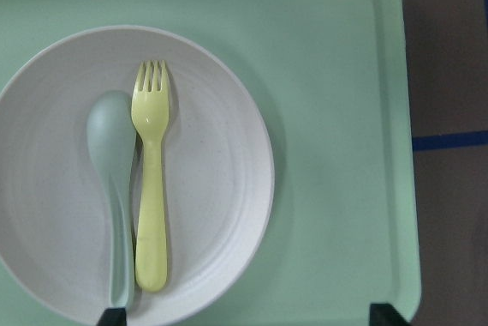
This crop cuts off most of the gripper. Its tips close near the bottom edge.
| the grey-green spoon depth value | 27.0 cm |
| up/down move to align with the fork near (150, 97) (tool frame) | Up 9.6 cm |
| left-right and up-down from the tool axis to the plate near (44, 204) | Left 13.7 cm and up 2.0 cm |
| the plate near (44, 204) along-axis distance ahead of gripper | 12.7 cm |
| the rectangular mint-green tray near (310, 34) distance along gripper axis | 14.0 cm |
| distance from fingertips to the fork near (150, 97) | 16.4 cm |
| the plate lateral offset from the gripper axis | Left 13.7 cm |
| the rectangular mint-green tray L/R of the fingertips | Right |
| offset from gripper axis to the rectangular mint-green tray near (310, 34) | Right 5.4 cm and up 14.1 cm |
